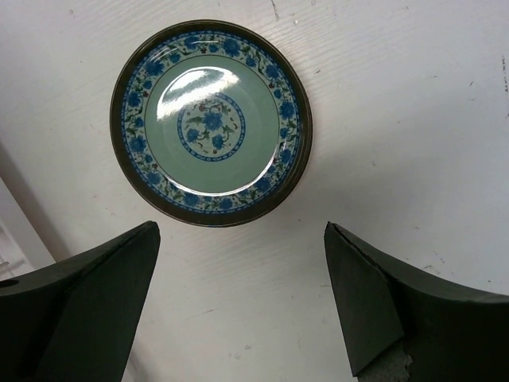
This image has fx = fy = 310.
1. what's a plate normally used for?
Serving or holding food.
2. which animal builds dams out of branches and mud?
The beaver.
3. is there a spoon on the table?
No, there's no spoon in view.
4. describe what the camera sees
A round green and blue floral plate with a dark rim sits on a scuffed white surface, with two dark gripper fingers at the bottom of the view.
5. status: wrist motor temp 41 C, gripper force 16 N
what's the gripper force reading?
The gripper force is 16 N.
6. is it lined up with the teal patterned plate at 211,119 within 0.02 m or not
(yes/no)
No
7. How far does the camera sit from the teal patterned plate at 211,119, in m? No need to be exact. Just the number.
0.24
